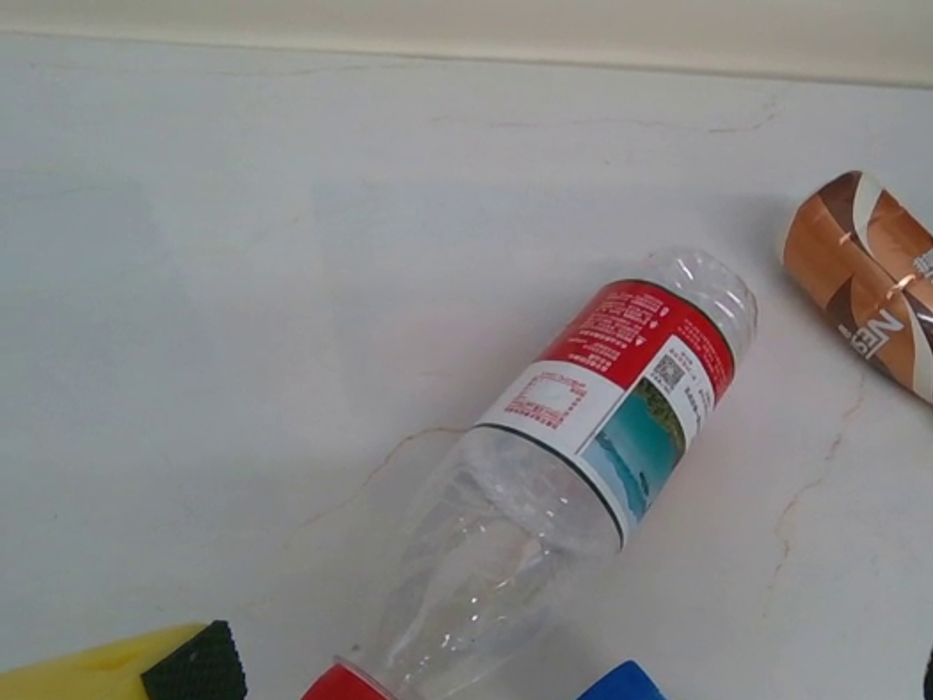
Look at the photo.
If this image had been mistakenly mirrored left-to-right, on which side of the red-label bottle near (567, 487) would the crushed brown bottle near (916, 318) appear, left or right?
left

If the crushed brown bottle near (916, 318) is to end up where the red-label bottle near (567, 487) is now, must it go left or right in the camera view?
left

